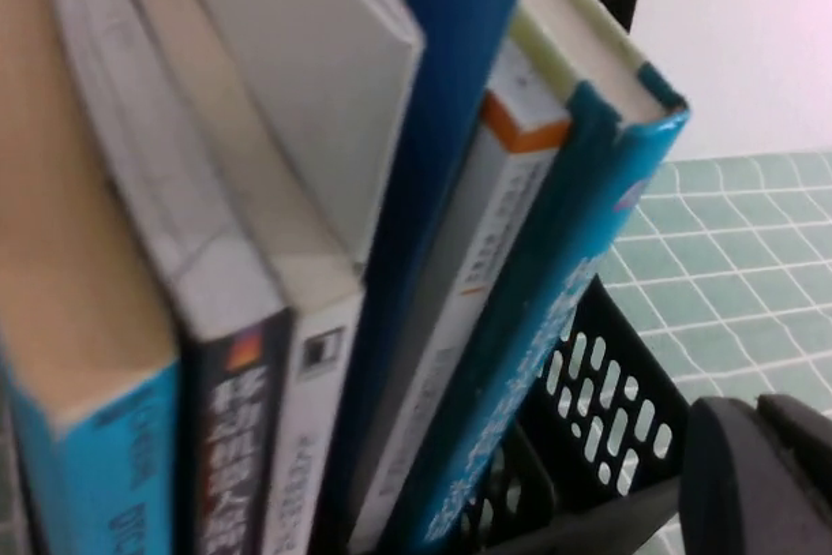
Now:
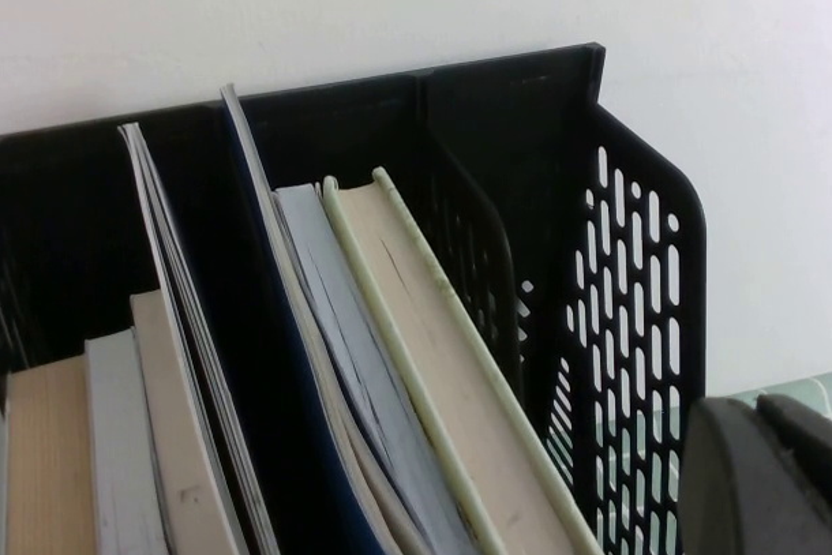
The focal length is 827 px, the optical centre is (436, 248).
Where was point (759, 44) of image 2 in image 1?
out of view
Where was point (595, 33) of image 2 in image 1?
out of view
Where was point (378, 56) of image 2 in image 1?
out of view
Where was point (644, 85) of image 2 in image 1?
out of view
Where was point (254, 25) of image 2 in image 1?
out of view
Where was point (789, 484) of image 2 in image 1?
on the gripper
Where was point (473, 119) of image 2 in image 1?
out of view
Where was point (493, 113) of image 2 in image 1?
out of view
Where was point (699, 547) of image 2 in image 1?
on the gripper
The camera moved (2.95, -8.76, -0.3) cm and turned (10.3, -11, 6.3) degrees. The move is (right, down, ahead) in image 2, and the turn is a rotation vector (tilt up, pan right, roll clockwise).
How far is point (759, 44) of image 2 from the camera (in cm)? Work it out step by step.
Match in image 1: out of view, so can't triangulate
Estimated depth: about 43.9 cm
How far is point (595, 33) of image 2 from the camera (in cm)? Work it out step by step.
Match in image 1: out of view, so can't triangulate
Estimated depth: about 39.7 cm
